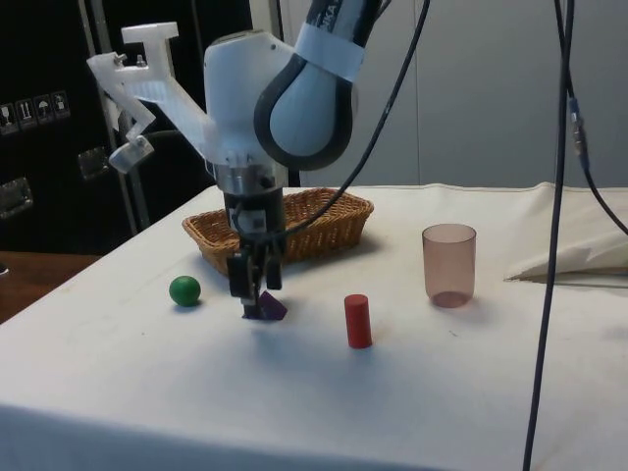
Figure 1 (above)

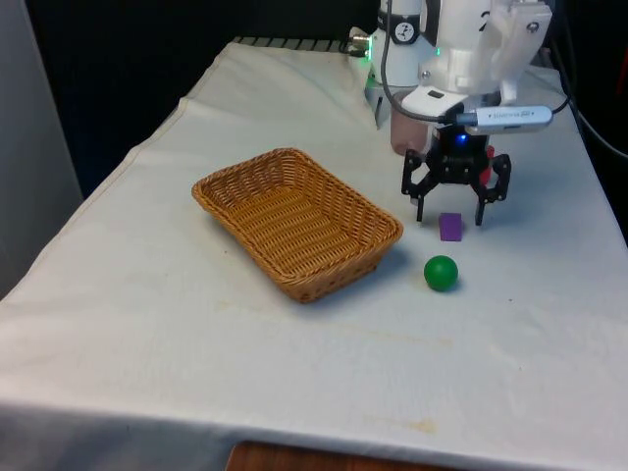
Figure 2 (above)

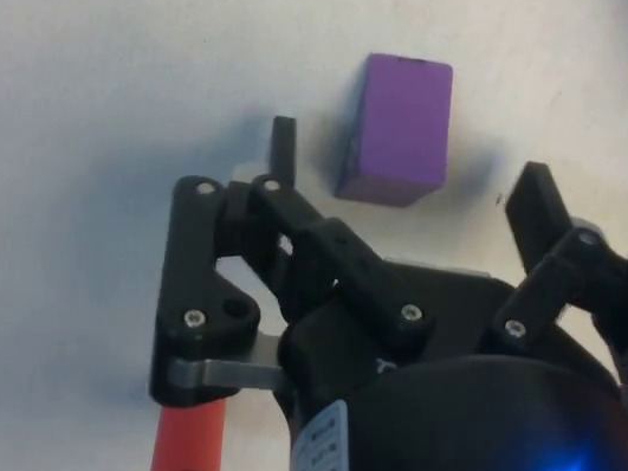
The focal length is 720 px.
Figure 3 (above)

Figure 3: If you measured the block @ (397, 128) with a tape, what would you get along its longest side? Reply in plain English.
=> around 53 millimeters
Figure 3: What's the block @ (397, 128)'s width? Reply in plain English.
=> Close to 30 millimeters.
